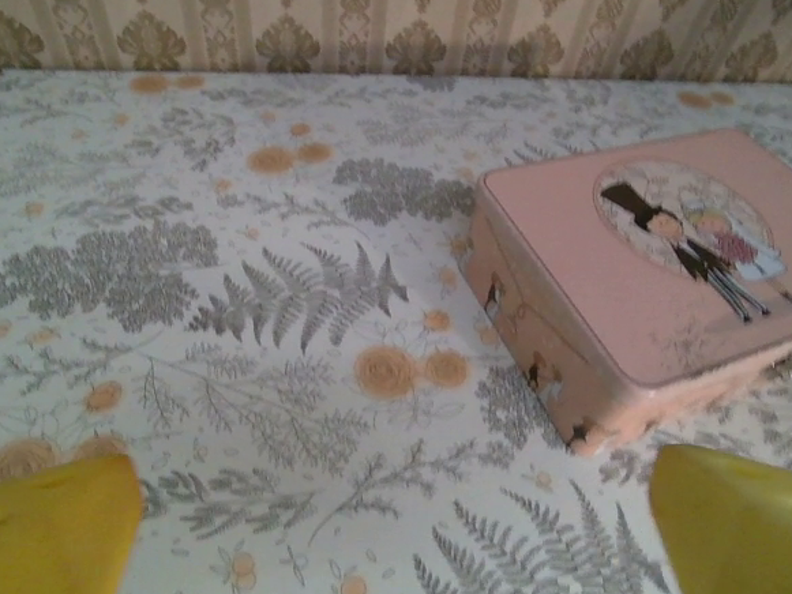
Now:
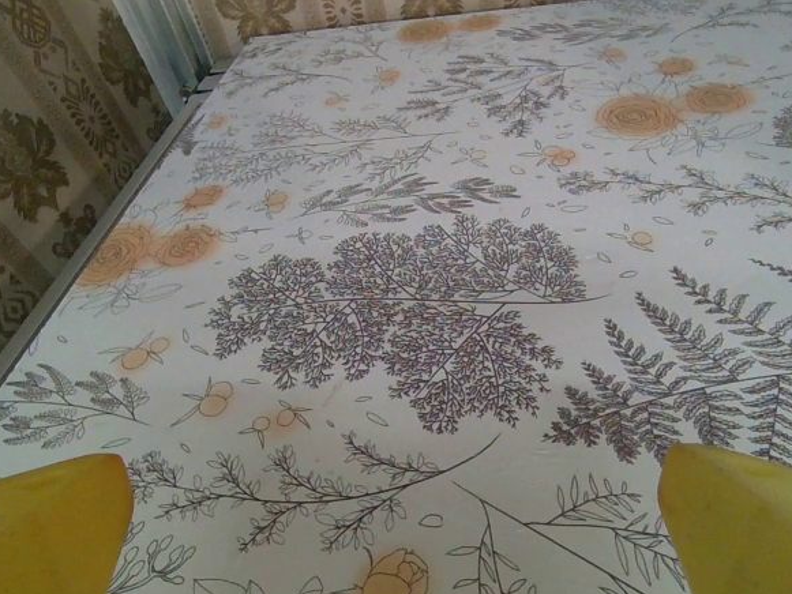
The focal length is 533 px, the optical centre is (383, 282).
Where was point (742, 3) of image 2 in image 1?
[348, 89]
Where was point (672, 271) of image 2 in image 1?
[262, 249]
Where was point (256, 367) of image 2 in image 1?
[26, 310]
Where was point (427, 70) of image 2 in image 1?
[148, 116]
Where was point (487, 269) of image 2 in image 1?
[168, 251]
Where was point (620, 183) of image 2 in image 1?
[250, 202]
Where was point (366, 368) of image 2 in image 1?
[94, 306]
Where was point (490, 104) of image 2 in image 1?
[186, 147]
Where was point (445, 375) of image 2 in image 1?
[138, 306]
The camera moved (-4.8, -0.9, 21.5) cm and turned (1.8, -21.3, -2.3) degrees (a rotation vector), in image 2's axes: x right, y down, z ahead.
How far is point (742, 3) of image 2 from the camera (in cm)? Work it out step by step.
Match in image 1: (348, 89)
Lens distortion: small
With the camera's turn undone = (348, 89) rotated by (-1.8, 21.3, 2.3) degrees = (559, 102)
Shift in x = 559 − 742 = -183 px
Pixels from centre = 559 − 383 = 176 px
Depth = (focal length × move right − pixels from centre × move ahead) / shift = (533 × (-4.8) − 176 × 21.5) / (-183) = (-2558.4 − 3784) / (-183) = -6342.4 / (-183) = 34.7 cm
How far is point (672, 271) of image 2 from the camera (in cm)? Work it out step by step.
Match in image 1: (262, 249)
Lens distortion: small
With the camera's turn undone = (262, 249) rotated by (-1.8, 21.3, 2.3) degrees = (464, 266)
Shift in x = 464 − 672 = -208 px
Pixels from centre = 464 − 383 = 81 px
Depth = (focal length × move right − pixels from centre × move ahead) / shift = (533 × (-4.8) − 81 × 21.5) / (-208) = (-2558.4 − 1741.5) / (-208) = -4299.9 / (-208) = 20.7 cm
